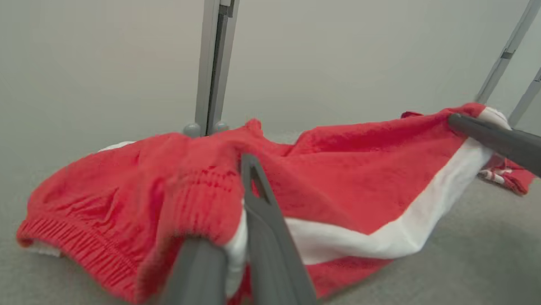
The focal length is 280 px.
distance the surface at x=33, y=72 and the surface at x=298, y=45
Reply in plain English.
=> Looks like 516 mm.
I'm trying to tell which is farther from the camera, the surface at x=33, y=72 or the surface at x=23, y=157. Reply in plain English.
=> The surface at x=23, y=157 is farther.
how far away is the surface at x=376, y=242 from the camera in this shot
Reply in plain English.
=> Approximately 165 mm.
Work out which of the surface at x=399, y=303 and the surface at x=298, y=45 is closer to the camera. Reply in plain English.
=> The surface at x=399, y=303 sits closer.
